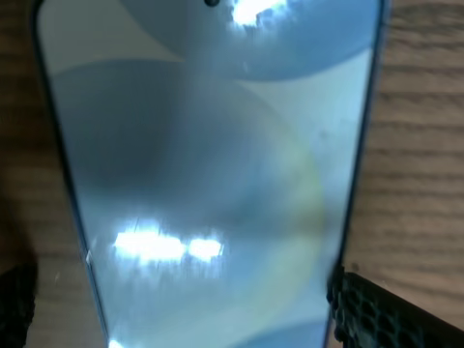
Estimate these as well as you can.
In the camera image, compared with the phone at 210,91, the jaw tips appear lower.
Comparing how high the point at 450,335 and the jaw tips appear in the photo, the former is lower.
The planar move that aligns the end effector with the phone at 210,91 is 0.01m to the right and 0.06m up.
